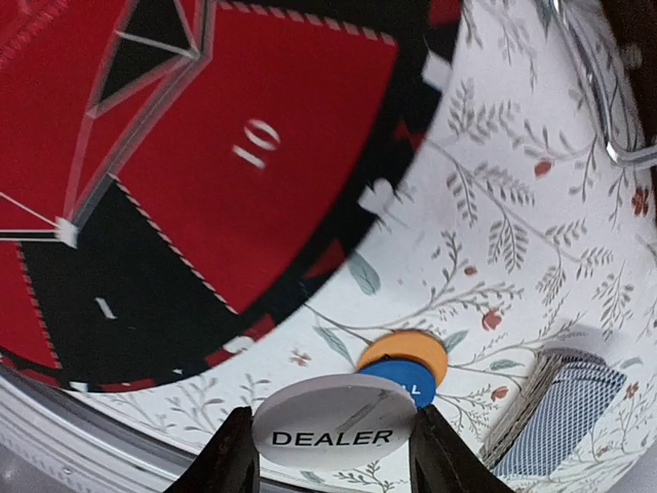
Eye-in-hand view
* **the orange disc located at 411,352 range from camera (centimeters):** 16.6
* **depth reading for the white DEALER disc located at 334,423 (centimeters):** 8.3
* **point 620,196 vs point 171,36 closest:** point 171,36
* **relative depth the card deck located at 559,416 wrt point 427,439 (centimeters):** 7.4
* **point 125,318 distance from viewpoint (centimeters):** 15.9
* **est. distance point 125,318 to the orange disc located at 411,352 (centimeters):** 14.8
* **farther from camera (point 295,102 vs point 583,446):** point 583,446
* **point 551,331 z-depth (centimeters):** 16.8
